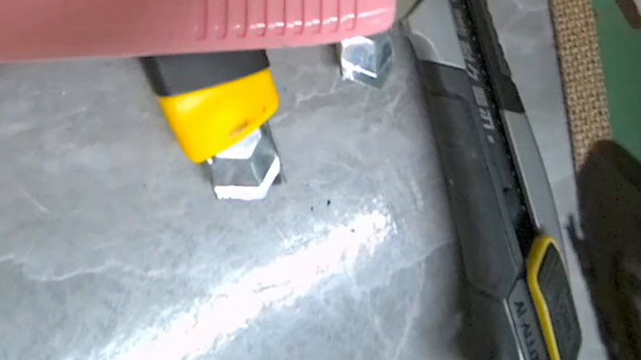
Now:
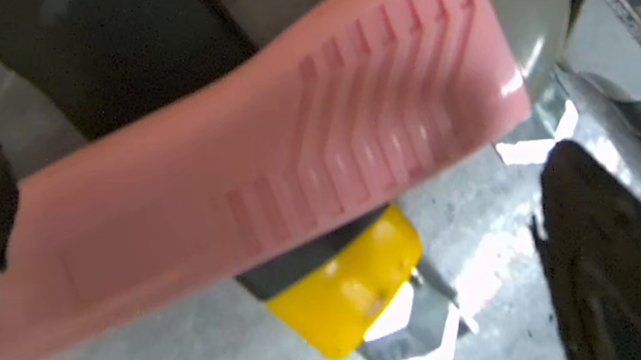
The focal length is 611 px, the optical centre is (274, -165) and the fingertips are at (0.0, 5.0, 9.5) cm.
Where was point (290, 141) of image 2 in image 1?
out of view
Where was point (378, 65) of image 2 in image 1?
out of view
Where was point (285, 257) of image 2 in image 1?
[206, 59]
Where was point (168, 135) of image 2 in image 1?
out of view
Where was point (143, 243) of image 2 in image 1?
[128, 0]
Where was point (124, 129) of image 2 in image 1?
out of view
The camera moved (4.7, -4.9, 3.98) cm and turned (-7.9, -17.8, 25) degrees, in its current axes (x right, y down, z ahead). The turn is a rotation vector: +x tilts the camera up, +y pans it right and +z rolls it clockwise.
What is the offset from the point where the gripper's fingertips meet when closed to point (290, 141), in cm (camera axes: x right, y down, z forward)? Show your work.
Same point in image 1: out of view, so can't triangulate
Depth ≈ 10.9 cm
Right of the camera ≈ 0.3 cm
Down from the camera ≈ 5.1 cm
Offset = (right, down, depth) - fingertips = (0.3, 5.1, 10.9) - (0.0, 5.0, 9.5) = (0.3, 0.1, 1.4) cm
Between the fingers? maybe
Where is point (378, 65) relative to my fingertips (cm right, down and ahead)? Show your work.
Same point in image 1: out of view, so can't triangulate
Depth ≈ 11.1 cm
Right of the camera ≈ 1.9 cm
Down from the camera ≈ 3.9 cm
Offset = (right, down, depth) - fingertips = (1.9, 3.9, 11.1) - (0.0, 5.0, 9.5) = (1.9, -1.1, 1.6) cm
Between the fingers? no
